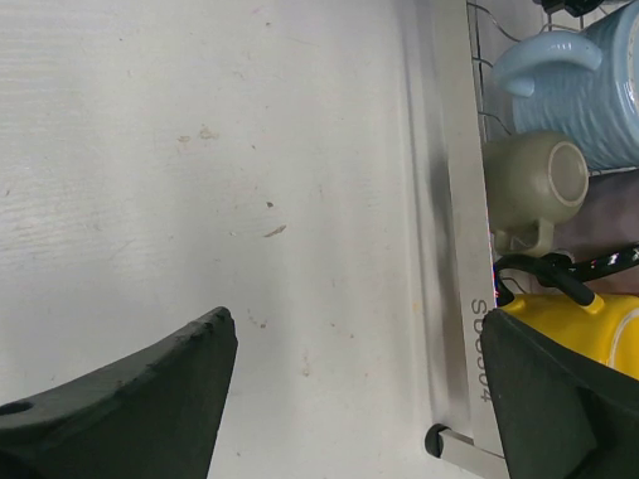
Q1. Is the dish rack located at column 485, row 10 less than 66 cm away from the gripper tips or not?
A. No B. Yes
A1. B

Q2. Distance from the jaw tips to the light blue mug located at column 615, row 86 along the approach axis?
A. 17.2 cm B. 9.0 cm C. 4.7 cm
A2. A

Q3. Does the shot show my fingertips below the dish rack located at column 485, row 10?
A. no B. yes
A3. B

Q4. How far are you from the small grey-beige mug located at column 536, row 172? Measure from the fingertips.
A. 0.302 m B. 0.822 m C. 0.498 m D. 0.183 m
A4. D

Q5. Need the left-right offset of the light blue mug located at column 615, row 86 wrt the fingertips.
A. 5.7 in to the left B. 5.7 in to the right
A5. B

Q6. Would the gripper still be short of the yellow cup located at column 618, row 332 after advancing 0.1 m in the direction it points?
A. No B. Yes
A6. A

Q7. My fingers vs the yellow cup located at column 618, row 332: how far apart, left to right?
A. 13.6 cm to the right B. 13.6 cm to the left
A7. A

